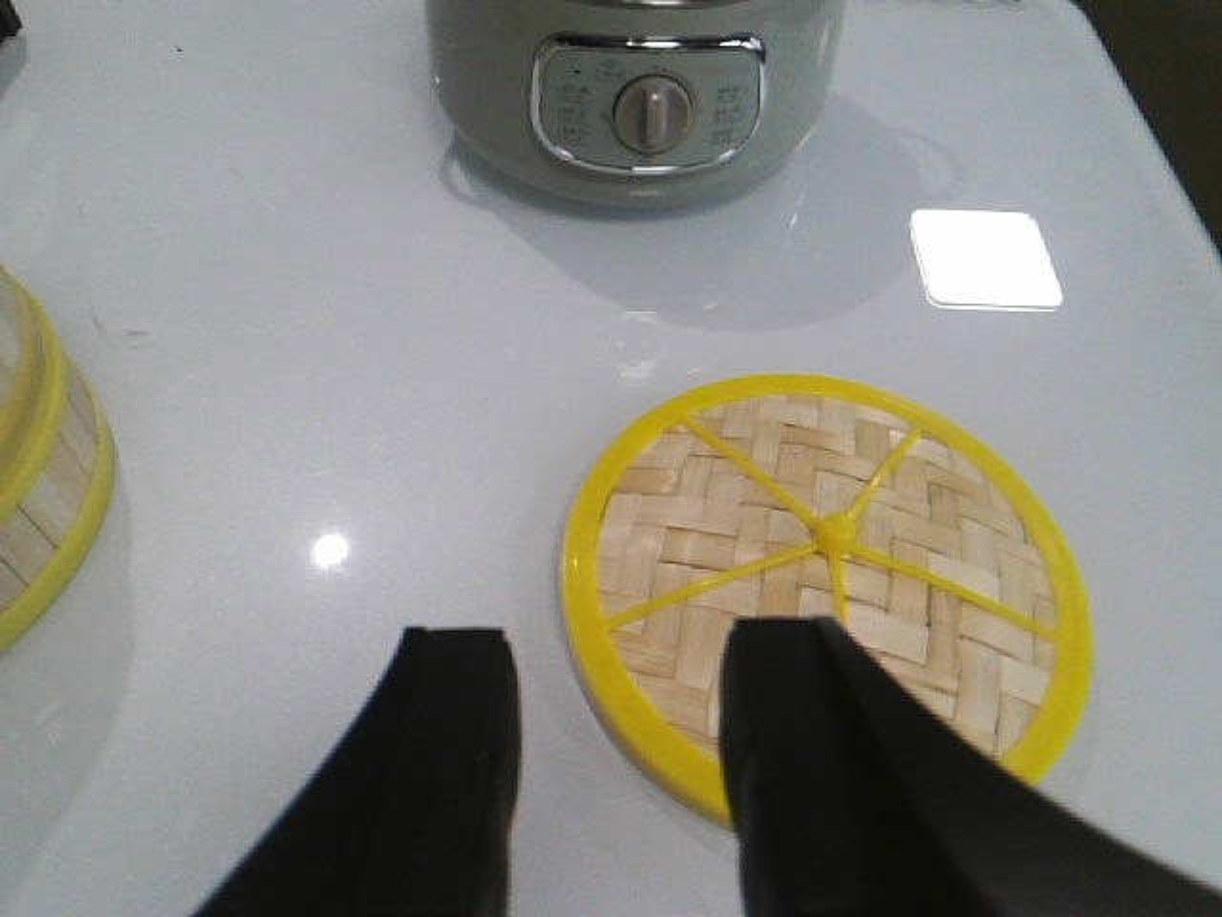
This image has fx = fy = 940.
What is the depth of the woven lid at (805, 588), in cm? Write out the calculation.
Physical span ≈ 21.9 cm
Endpoints: (567, 620), (1069, 554)
Apparent span = √((1069 - 567)² + (620 - 554)²) = 506 px
Distance from the camera = focal length · physical span / apparent span = 940 · 21.9 / 506 = 40.7 cm
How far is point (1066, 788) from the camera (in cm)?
36.9
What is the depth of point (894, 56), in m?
0.673
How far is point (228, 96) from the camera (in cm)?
61.3
